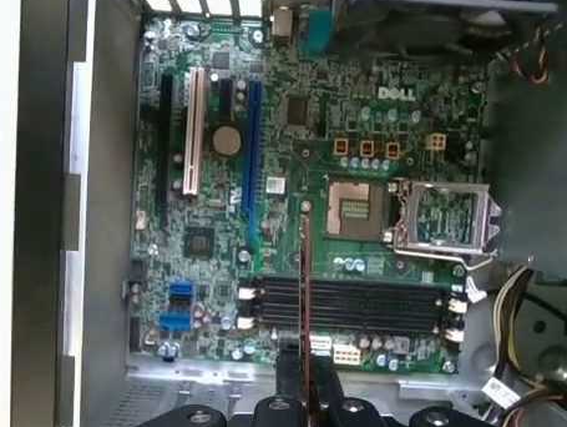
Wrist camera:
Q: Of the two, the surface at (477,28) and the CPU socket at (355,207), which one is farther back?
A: Farther: the CPU socket at (355,207)
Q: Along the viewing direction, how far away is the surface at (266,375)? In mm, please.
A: Estimated at 371 millimeters.
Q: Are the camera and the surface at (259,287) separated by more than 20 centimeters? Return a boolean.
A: True
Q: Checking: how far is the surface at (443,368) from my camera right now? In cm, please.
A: 36 centimeters or so.
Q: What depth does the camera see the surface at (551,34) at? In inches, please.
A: Around 11 inches.
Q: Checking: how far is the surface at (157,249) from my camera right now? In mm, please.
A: It's 352 millimeters away.
